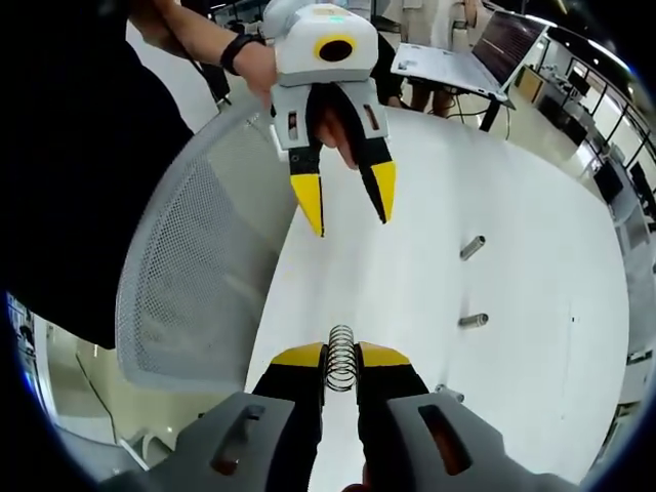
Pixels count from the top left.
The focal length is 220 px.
what depth is the surface at (439, 248) at
Answer in a sentence.
Answer: In this image, the depth of the surface at (439, 248) is roughly 30 centimetres.
So how far away from us is the surface at (344, 242) in this picture? Answer in a sentence.
Answer: The distance between the lens and the surface at (344, 242) is 31 centimetres.
i need the depth for the surface at (236, 327)
Answer in a sentence.
Answer: Measured from the camera, the surface at (236, 327) is 29 centimetres away.
I wonder if the surface at (455, 282) is further away from the camera than the surface at (515, 185).
Answer: No
Estimate the distance from the camera to the surface at (303, 222). Answer in a sentence.
Answer: In camera coordinates, the surface at (303, 222) has a depth of 33 centimetres.
Could you estimate how far the surface at (490, 402) is from the camera? Answer in a sentence.
Answer: Seen from the camera, the surface at (490, 402) lies at a depth of 20 centimetres.
